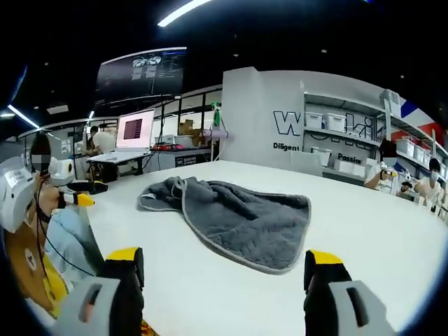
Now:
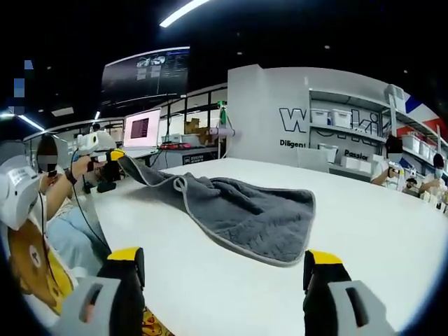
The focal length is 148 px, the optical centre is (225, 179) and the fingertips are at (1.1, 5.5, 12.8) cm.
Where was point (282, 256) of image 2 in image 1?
[274, 263]
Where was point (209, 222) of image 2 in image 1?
[203, 226]
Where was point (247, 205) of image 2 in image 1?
[242, 210]
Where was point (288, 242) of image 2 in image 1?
[281, 249]
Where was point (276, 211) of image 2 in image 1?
[270, 216]
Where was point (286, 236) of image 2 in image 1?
[279, 243]
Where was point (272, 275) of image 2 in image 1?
[264, 282]
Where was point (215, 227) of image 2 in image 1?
[208, 232]
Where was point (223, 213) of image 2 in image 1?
[218, 218]
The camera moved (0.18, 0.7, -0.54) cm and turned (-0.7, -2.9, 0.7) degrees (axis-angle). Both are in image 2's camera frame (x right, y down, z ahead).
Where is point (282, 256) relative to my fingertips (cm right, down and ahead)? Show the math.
Same point in image 1: (274, 263)
Lens distortion: too large to triangulate
Depth by eye ≈ 21.1 cm
Right of the camera ≈ 9.6 cm
Down from the camera ≈ 12.9 cm
From the fingertips = (right, down, depth) − fingertips = (9.6, 12.9, 21.1) − (1.1, 5.5, 12.8) = (8.5, 7.4, 8.3) cm
If I closed now, would that point be between the fingertips? no
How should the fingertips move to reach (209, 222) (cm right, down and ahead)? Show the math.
Same point in image 1: (203, 226)
Lens distortion: small
With the camera's turn undone = (203, 226) rotated by (0.7, 2.9, -0.7) degrees = (211, 224)
Parallax in x = 211 − 209 = 2 px, too small to triangulate
Depth by eye ≈ 31.5 cm
Right of the camera ≈ -3.4 cm
Down from the camera ≈ 9.4 cm
From the fingertips = (right, down, depth) − fingertips = (-3.4, 9.4, 31.5) − (1.1, 5.5, 12.8) = (-4.5, 3.9, 18.7) cm
If I closed now, would that point be between the fingertips? no
